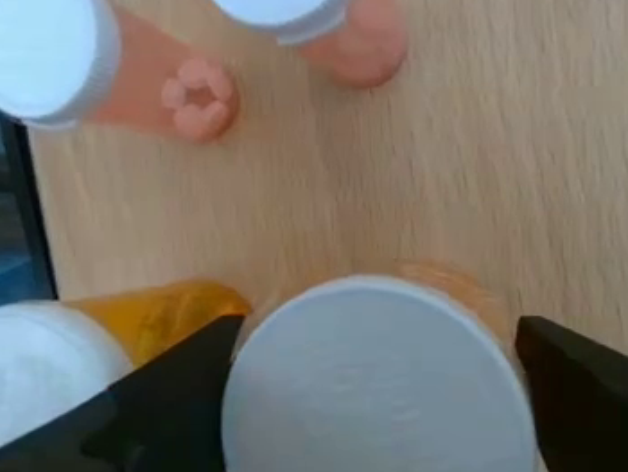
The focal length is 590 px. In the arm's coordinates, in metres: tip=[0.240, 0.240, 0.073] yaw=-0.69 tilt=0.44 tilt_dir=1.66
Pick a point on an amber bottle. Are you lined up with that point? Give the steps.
Amber bottle: pixel (56, 372)
Spot straight below the gripper: (386, 332)
Gap right in the picture ≈ -0.052 m
Gap up in the picture ≈ -0.005 m
Picture right, in the arm's axes = (cos(yaw), sin(yaw)) = (cos(-0.69), sin(-0.69)) = (0.771, -0.637)
Picture up, in the arm's axes = (-sin(yaw), cos(yaw)) = (0.637, 0.771)
Move = gap right × picture right + gap up × picture up = -0.052 × (0.771, -0.637) + (-0.005) × (0.637, 0.771) = (-0.043, 0.029) m
Target = tip + move = (0.240, 0.240) + (-0.043, 0.029) = (0.197, 0.269) m
Distance to move = √((-0.043)² + 0.029²) = 0.052 m
Lined up (within 0.02 m)? 0.052 ≥ 0.02, so no
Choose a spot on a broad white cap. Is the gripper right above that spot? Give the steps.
Broad white cap: pixel (379, 417)
Spot straight below the gripper: (386, 332)
Gap right in the picture ≈ 0.005 m
Gap up in the picture ≈ -0.006 m
Picture right, in the arm's axes = (cos(yaw), sin(yaw)) = (cos(-0.69), sin(-0.69)) = (0.771, -0.637)
Picture up, in the arm's axes = (-sin(yaw), cos(yaw)) = (0.637, 0.771)
Move = gap right × picture right + gap up × picture up = 0.005 × (0.771, -0.637) + (-0.006) × (0.637, 0.771) = (0.000, -0.008) m
Target = tip + move = (0.240, 0.240) + (0.000, -0.008) = (0.240, 0.232) m
Distance to move = √(0.000² + (-0.008)²) = 0.008 m
Lined up (within 0.02 m)? 0.008 < 0.02, so yes
